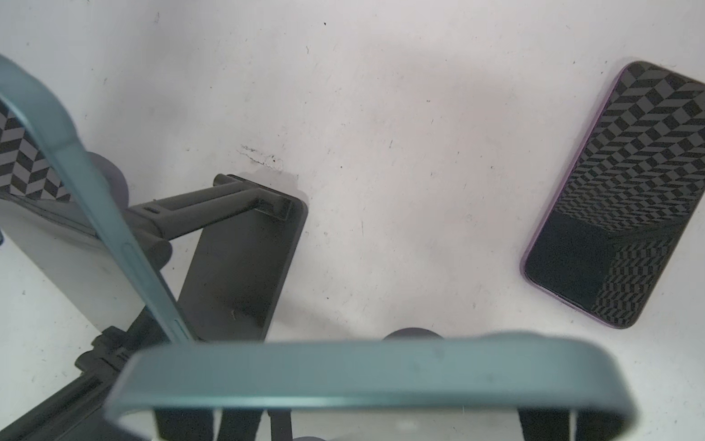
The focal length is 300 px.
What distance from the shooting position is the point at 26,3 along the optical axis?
0.324 meters

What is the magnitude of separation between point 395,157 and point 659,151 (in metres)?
0.162

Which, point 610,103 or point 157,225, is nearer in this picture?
point 157,225

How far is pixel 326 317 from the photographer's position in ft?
0.691

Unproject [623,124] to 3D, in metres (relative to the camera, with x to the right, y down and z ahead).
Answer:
(0.171, -0.057, 0.185)

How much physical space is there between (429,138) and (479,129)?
0.113 ft

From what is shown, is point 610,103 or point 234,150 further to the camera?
point 234,150

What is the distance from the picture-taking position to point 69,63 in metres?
0.301

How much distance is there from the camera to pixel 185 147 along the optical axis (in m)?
0.260

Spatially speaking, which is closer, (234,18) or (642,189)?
(642,189)

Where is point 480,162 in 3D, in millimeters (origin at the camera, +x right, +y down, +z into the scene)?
(89, -37, 208)

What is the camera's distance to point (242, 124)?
252 millimetres

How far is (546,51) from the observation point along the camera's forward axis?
212mm

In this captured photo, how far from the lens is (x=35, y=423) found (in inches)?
7.07

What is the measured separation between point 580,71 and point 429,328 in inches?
7.59

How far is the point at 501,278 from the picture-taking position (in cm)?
19.1

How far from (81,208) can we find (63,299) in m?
0.239

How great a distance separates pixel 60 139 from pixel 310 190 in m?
0.157

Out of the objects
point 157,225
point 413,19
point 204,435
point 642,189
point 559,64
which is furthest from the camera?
point 413,19

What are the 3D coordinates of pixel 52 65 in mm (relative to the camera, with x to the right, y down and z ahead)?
(-272, -130, 305)

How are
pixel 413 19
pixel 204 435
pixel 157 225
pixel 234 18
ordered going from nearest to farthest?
pixel 204 435 → pixel 157 225 → pixel 413 19 → pixel 234 18

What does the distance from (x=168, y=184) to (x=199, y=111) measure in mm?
62

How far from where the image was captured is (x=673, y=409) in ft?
0.518
